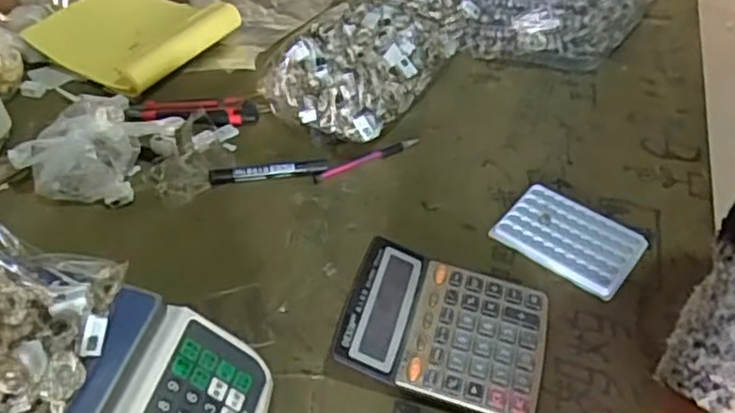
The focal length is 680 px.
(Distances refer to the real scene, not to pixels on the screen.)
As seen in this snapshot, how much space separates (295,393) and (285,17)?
1.990 ft

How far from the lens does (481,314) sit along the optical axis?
1.959 ft

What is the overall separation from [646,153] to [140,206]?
55.9 centimetres

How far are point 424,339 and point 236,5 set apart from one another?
60.7cm

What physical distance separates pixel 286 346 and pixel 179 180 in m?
0.242

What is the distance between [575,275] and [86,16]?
27.67 inches

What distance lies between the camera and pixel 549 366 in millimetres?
581

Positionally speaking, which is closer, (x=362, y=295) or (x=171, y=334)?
(x=171, y=334)

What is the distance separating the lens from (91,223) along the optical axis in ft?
2.283

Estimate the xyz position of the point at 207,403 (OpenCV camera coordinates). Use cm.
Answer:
(-11.6, 14.1, 49.7)

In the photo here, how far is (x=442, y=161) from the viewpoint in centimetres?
76.2

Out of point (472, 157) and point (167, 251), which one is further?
point (472, 157)

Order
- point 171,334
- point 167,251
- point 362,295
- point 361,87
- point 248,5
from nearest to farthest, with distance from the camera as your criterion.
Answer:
1. point 171,334
2. point 362,295
3. point 167,251
4. point 361,87
5. point 248,5

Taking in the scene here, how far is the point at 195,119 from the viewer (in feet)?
2.567

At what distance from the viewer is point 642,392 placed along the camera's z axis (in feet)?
1.865

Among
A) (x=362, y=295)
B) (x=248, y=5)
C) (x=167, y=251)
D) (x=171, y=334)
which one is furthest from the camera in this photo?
(x=248, y=5)

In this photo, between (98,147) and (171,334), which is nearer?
(171,334)

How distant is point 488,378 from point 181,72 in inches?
21.54

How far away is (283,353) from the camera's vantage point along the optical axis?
1.927ft

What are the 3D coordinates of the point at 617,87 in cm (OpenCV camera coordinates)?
(31.8, -15.2, 85.7)

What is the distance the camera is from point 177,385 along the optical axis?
0.487 metres

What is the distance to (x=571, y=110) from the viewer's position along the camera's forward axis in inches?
32.59

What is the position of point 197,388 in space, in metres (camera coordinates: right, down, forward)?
(-0.122, 0.131, 0.496)
